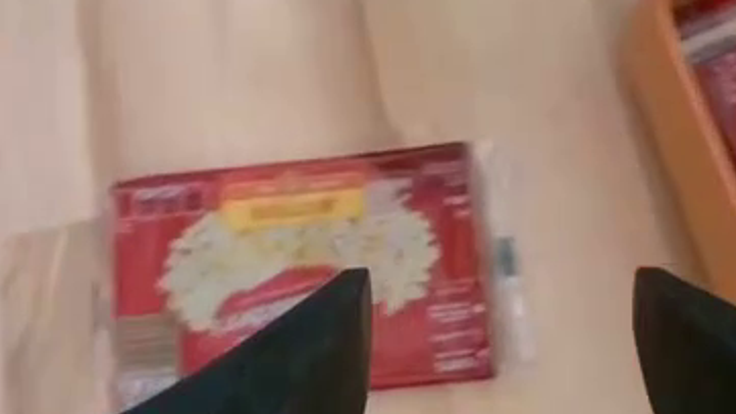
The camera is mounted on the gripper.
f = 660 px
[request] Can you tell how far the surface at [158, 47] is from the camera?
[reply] 337 mm.
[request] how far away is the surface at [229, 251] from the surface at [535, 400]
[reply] 148 mm.
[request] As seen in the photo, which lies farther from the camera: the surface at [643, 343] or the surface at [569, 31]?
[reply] The surface at [569, 31].
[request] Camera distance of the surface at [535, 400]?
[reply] 284 mm.
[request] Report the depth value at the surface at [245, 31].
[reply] 335 mm.
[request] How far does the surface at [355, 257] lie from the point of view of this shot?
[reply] 293 mm.
